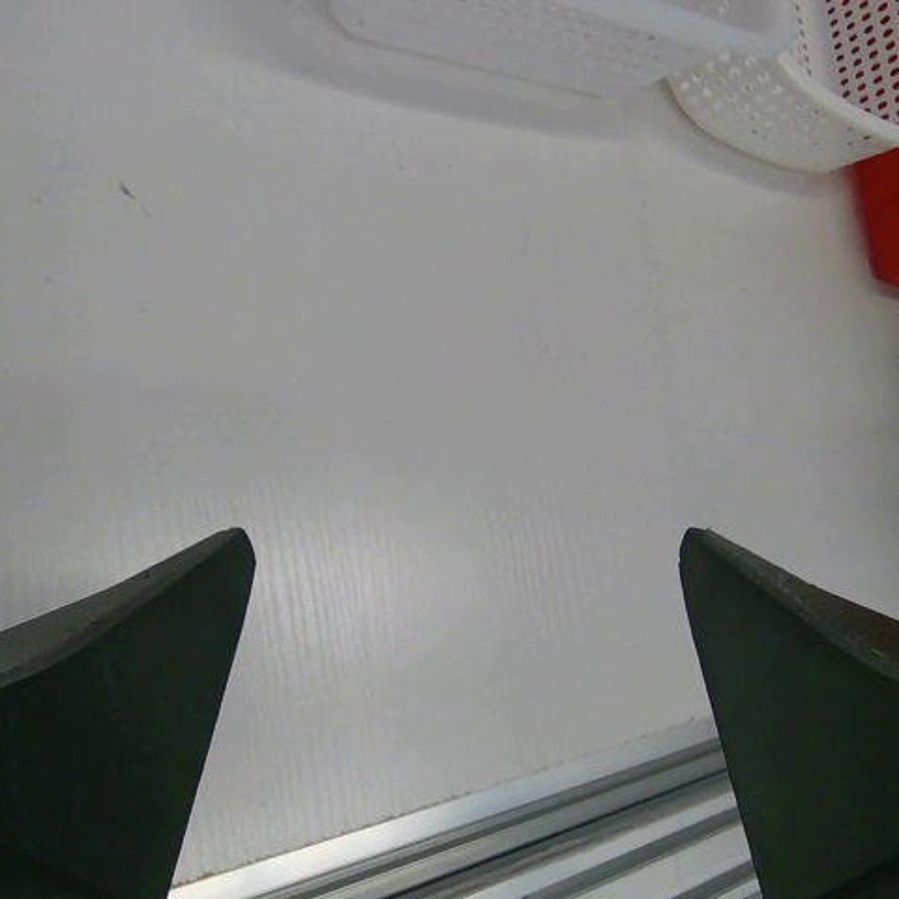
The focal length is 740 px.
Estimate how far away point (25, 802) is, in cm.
7.6
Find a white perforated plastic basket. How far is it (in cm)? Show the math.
Position in the image: (581, 45)
Opposite edges: (397, 47), (783, 47)
Apparent size = 783 - 397 = 386 px
True size ≈ 20.2 cm
Depth = focal length * true size / apparent size = 740 * 20.2 / 386 = 38.7 cm
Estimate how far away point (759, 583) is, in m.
0.110
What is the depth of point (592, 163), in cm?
44.5
